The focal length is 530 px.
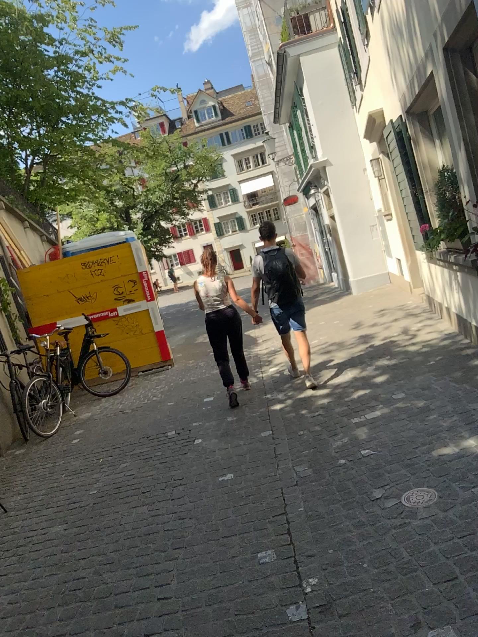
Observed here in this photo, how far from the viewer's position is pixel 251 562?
8.53ft

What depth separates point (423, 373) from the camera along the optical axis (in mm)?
4703

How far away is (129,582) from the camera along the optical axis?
267 centimetres

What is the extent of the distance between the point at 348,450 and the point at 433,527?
1.13 m

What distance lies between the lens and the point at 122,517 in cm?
343

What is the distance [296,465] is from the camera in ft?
11.8

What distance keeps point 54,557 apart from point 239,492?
1.15 m

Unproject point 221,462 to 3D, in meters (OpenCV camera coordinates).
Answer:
(-0.14, 1.09, 4.00)

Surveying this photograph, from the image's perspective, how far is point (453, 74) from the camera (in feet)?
12.5

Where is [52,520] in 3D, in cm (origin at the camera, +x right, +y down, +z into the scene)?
(-128, 139, 364)

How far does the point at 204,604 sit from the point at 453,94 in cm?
366

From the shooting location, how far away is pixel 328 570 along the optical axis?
2.39 metres

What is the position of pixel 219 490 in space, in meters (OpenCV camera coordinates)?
(-0.14, 1.15, 3.53)

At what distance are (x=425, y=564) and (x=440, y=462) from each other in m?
0.89

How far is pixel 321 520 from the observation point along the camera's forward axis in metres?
2.81

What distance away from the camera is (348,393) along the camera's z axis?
482cm
